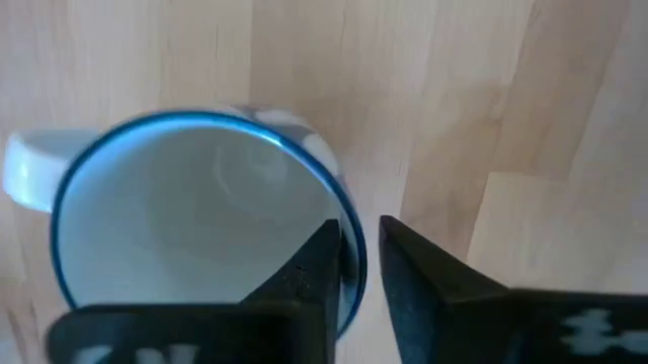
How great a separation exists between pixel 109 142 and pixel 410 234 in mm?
83

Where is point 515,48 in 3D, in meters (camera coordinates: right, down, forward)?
(0.099, -0.071, 0.170)

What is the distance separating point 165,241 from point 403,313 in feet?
0.294

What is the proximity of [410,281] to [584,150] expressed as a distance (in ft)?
0.568

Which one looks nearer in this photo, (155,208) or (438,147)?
(155,208)

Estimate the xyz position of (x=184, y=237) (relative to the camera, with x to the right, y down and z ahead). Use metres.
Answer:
(-0.056, 0.021, 0.131)

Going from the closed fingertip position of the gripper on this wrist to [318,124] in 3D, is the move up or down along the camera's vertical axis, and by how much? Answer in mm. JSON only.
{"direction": "up", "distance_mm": 51}

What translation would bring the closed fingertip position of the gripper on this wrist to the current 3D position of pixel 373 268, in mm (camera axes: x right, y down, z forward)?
(20, 35, 97)

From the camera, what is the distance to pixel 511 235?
0.200 meters

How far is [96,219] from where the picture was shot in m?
0.097

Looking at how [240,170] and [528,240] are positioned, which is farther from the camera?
[528,240]

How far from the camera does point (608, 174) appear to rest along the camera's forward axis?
0.188 m

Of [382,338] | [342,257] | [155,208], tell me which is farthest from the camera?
[382,338]

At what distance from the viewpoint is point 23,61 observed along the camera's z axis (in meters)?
0.174

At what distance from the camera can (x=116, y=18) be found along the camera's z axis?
167mm

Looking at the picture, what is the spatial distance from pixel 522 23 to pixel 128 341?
0.205m

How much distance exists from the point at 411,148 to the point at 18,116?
22.0 cm

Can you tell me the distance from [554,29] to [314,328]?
0.194 meters

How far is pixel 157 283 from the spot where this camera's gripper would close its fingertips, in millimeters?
71

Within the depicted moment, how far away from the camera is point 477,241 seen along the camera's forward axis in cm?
20.1

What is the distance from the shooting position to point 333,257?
8.0 centimetres

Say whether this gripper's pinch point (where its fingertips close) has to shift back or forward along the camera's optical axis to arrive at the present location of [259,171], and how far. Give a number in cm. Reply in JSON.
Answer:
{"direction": "forward", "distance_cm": 5.2}

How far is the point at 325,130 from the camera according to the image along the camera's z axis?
0.600ft

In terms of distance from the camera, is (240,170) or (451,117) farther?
(451,117)

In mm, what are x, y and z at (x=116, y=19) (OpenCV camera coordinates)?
(-107, -84, 168)

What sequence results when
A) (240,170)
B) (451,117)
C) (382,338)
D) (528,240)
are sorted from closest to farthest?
(240,170) → (451,117) → (528,240) → (382,338)

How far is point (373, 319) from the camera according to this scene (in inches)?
8.55
